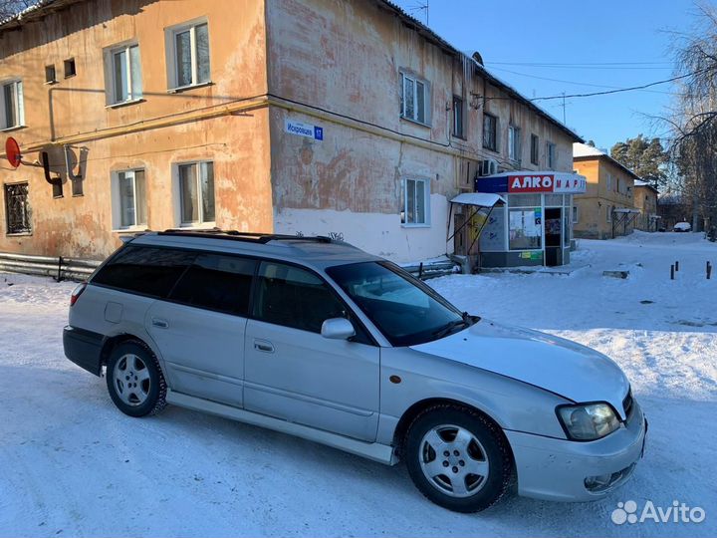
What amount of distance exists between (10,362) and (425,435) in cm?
549

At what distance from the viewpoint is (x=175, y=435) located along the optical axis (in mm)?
4227

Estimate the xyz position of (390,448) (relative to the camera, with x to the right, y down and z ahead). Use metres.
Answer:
(0.21, 1.16, 3.41)

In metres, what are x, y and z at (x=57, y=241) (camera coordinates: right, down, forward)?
(-8.04, -0.73, 14.09)

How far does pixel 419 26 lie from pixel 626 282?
9.05 m

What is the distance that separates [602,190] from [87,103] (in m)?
39.2

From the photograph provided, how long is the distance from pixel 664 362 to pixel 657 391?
1268 mm

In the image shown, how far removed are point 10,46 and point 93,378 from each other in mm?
13585

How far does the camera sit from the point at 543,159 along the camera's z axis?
25.5 metres

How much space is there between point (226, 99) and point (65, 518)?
9041mm

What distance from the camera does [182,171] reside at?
11.8m

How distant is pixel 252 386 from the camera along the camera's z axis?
13.0 feet

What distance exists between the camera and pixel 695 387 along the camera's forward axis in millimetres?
5719

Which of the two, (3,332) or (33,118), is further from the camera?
(33,118)

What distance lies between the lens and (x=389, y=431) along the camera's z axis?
3.42 meters

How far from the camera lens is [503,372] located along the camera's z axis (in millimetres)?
3248

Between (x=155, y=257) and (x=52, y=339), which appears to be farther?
(x=52, y=339)

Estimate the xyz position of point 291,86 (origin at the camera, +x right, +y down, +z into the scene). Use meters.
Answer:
(-1.34, -3.66, 10.56)

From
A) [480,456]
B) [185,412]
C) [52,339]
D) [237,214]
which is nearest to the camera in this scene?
[480,456]

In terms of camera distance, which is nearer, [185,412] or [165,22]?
[185,412]

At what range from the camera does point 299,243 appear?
15.0ft

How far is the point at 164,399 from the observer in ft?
14.6

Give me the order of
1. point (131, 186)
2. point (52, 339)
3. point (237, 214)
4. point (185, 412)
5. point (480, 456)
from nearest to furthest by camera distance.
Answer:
point (480, 456), point (185, 412), point (52, 339), point (237, 214), point (131, 186)
